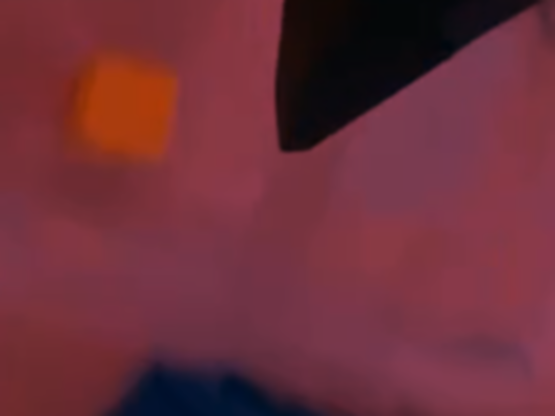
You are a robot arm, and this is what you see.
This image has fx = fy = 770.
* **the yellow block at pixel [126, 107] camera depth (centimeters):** 26.8
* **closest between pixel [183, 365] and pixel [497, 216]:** pixel [183, 365]
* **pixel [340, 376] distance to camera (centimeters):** 33.7
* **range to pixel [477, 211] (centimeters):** 35.8
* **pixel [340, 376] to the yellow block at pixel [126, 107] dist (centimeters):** 15.2
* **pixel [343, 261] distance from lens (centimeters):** 33.1
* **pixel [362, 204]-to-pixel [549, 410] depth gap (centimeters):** 6.0
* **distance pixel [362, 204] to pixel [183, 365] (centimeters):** 10.2
